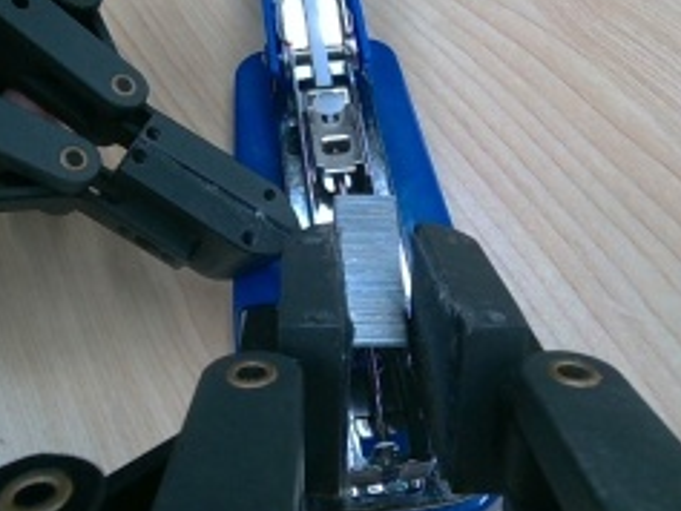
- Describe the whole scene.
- A blue stapler lies open on a light wooden surface, with its shiny metal channel exposed. Two black gripper fingers at the bottom of the view hold a strip of silver staples over the channel. Another black jointed gripper reaches in from the left and touches the side of the stapler.
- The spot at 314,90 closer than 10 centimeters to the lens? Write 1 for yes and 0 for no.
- 0
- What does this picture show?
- Black robotic grippers are placing a strip of staples into an open blue stapler on a wooden table.
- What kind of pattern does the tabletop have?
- Pale wood grain lines
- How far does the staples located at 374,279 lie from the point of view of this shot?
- 9.9 centimeters
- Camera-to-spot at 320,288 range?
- 7.8 centimeters
